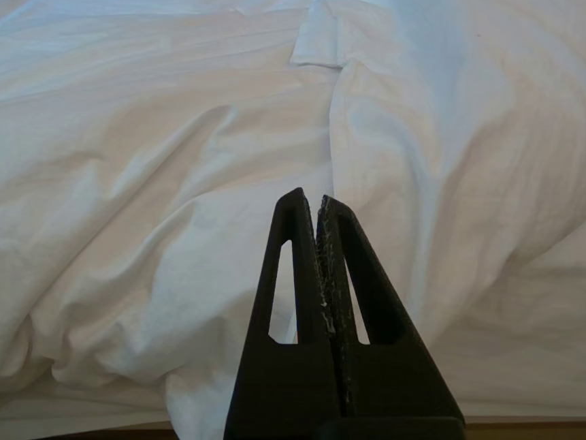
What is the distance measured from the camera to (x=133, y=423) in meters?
0.453

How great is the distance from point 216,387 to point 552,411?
353 millimetres

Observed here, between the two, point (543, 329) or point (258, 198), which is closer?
point (258, 198)

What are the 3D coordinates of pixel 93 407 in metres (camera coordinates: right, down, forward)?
(-0.203, 0.191, 0.440)

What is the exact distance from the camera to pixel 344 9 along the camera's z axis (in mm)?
504

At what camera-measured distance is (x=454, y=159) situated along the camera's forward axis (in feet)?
0.900

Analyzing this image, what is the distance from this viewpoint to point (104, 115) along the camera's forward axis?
12.19 inches

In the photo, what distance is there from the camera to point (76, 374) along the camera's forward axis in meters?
0.326

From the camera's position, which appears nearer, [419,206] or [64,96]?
[419,206]

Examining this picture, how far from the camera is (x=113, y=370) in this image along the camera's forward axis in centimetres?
31.0

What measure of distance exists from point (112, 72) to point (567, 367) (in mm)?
496

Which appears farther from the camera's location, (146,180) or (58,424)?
(58,424)

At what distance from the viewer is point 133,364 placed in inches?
11.79

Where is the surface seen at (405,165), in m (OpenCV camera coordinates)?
(0.070, -0.034, 0.281)

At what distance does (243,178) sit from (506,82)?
0.191 metres

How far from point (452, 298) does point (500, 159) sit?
9.3 cm

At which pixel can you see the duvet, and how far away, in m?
(119, 187), 0.292 m

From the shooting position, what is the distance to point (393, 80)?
360 mm
